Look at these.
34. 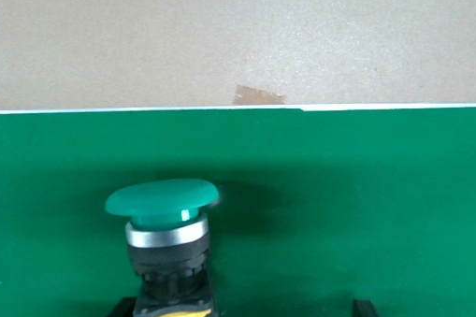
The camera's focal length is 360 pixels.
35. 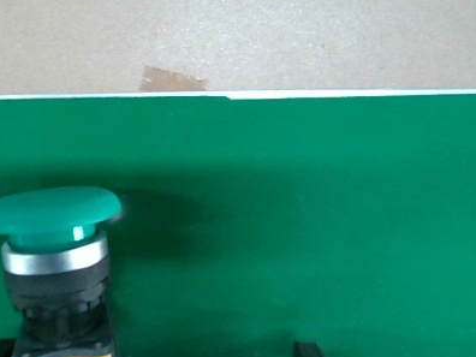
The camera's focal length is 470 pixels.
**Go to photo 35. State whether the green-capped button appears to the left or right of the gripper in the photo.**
left

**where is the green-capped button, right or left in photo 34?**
left

